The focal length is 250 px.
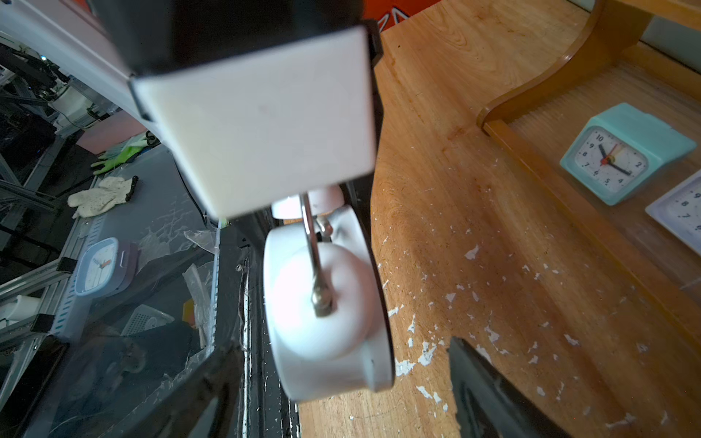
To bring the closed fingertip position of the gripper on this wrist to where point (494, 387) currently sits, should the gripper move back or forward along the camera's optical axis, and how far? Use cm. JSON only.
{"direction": "back", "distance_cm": 2.6}

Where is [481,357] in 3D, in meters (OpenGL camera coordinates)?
(0.045, -0.044, -0.080)

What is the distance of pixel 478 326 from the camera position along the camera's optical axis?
24.3 cm

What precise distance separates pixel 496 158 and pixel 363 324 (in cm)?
31.7

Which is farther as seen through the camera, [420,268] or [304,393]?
[420,268]

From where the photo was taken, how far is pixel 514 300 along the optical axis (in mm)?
242

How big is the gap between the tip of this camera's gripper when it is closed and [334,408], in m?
0.209

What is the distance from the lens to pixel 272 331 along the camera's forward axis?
8.7cm

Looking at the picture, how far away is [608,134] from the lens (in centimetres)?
20.8

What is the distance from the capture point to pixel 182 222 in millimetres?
475

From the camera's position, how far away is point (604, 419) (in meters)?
0.190

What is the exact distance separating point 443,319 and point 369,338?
0.198 metres

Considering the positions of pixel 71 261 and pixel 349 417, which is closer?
pixel 349 417

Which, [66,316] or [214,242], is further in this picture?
[66,316]

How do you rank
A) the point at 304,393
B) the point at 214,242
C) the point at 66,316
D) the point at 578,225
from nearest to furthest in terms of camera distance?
the point at 304,393, the point at 578,225, the point at 214,242, the point at 66,316

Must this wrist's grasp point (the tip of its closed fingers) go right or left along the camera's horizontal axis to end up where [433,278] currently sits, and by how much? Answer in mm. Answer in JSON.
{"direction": "right", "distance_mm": 101}

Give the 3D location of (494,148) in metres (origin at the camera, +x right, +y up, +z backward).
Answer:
(0.199, 0.080, -0.323)

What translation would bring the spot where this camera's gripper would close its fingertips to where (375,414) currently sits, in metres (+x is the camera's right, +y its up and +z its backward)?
(0.032, -0.132, -0.144)

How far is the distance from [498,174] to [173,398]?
0.351 meters

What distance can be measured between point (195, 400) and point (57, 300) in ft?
2.282

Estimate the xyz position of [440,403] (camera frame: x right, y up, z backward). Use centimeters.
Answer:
(9.0, -16.3, -22.6)

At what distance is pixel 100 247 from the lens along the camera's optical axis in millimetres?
457

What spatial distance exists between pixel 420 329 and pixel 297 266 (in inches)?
8.63

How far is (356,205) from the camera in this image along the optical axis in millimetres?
139

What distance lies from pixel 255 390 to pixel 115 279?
1.105 feet

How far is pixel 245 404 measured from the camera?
0.284 m

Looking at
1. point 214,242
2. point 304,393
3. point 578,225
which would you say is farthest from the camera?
point 214,242
